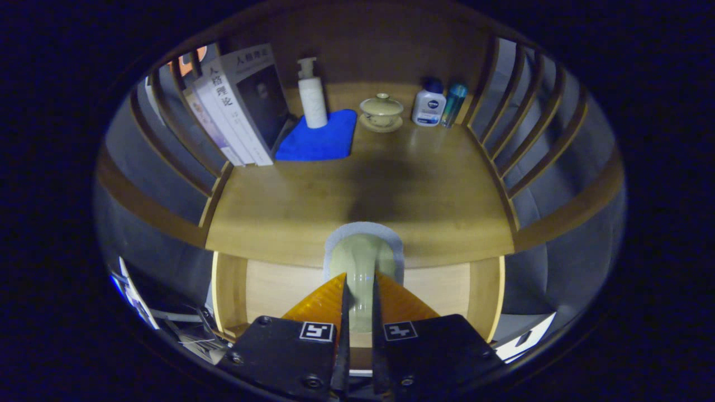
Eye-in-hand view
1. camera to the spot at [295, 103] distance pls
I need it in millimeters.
315 mm
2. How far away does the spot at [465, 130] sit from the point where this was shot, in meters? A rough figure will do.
0.34 m
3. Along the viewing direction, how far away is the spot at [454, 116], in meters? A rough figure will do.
0.32 m
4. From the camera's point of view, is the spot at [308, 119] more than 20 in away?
no
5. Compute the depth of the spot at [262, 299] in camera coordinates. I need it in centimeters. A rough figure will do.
28 cm
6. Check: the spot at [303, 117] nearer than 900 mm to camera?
yes
